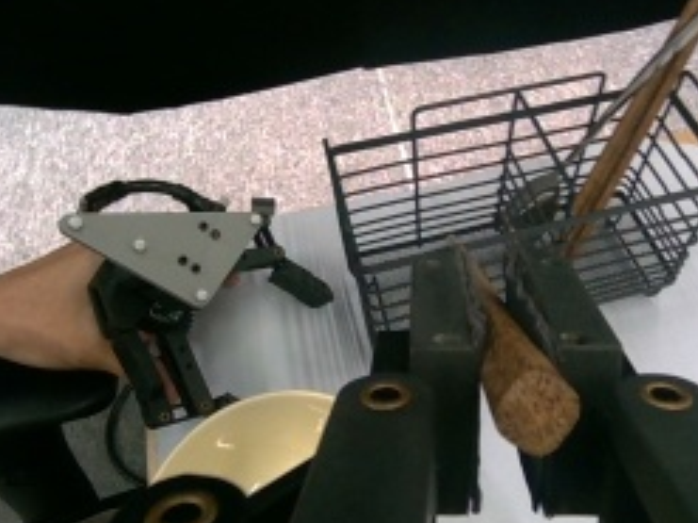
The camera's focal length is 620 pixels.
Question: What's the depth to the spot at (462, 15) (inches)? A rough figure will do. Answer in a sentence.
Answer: It's roughly 45 inches from the lens.

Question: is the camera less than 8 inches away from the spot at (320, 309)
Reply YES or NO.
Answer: NO

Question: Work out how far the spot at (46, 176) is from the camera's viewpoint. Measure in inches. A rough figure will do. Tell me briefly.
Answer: Around 56 inches.

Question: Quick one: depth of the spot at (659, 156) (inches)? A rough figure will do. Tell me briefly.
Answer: Estimated at 19 inches.

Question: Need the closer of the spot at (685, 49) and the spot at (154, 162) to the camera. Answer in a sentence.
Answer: The spot at (685, 49) is closer to the camera.

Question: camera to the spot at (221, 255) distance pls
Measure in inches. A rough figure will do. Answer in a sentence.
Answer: The camera is 12 inches from the spot at (221, 255).

